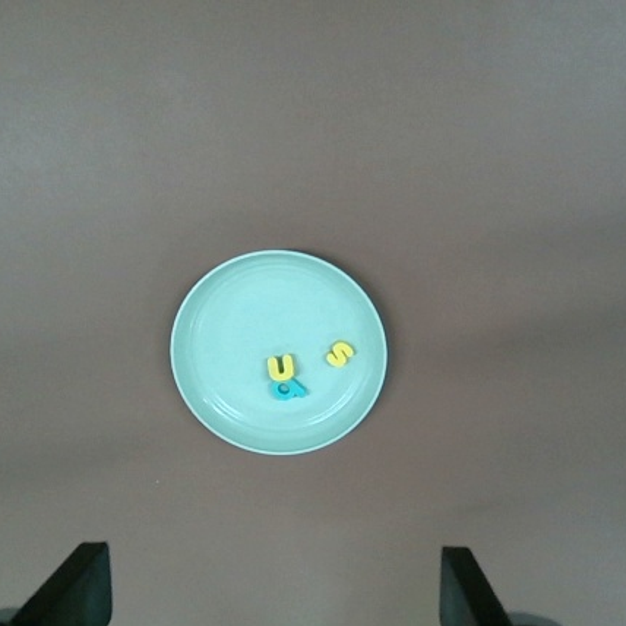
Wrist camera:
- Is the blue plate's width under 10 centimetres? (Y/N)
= N
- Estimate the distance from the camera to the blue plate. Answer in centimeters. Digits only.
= 52.3
